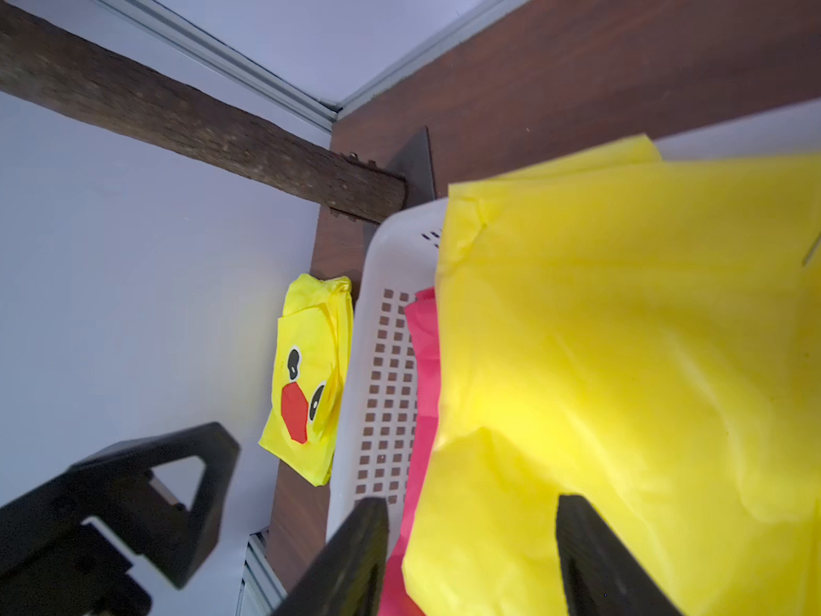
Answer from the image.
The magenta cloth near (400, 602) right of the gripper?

no

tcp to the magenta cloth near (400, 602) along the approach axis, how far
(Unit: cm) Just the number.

5.8

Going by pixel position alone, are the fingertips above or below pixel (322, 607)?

above

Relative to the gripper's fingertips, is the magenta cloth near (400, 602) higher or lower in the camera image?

lower

